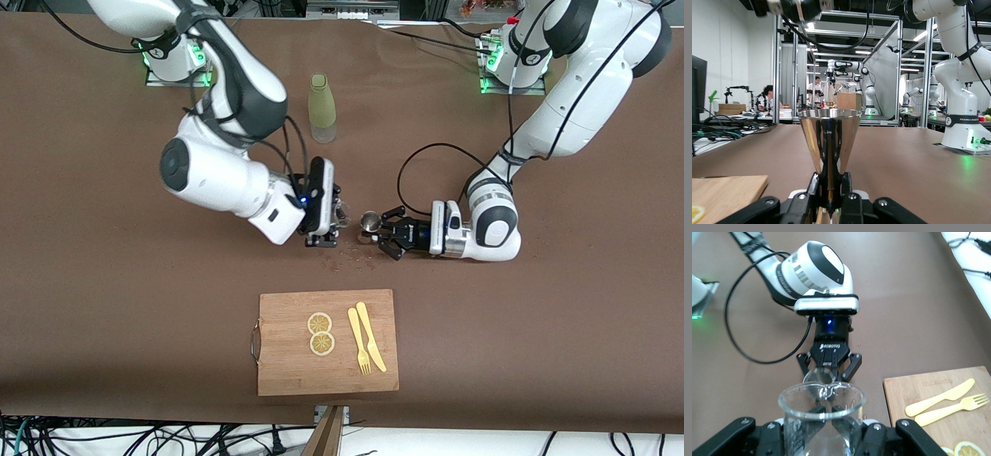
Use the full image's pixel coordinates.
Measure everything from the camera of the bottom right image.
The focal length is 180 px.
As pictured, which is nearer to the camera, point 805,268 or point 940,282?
point 805,268

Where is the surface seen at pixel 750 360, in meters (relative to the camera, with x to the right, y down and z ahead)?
(-0.270, 0.046, 0.524)

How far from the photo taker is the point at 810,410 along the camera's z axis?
5.50 inches

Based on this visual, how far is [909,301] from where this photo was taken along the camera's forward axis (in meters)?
0.570

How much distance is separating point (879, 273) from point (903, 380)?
411mm

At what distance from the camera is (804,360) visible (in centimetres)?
30.1

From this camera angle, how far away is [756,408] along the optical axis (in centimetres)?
44.8

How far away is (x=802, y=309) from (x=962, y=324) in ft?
1.492

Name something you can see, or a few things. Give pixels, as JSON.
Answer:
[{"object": "clear glass beaker", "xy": [821, 416]}]

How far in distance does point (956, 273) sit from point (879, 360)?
42.8 cm

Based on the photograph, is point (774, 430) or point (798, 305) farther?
point (798, 305)

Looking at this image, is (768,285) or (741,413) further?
(741,413)

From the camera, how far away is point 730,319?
0.620 m

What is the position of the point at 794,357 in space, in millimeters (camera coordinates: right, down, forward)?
(-136, 35, 512)

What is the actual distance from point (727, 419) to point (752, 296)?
43.5cm

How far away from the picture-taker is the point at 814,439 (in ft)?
0.337

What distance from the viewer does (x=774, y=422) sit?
4.65 inches

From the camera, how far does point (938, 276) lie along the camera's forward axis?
2.009ft
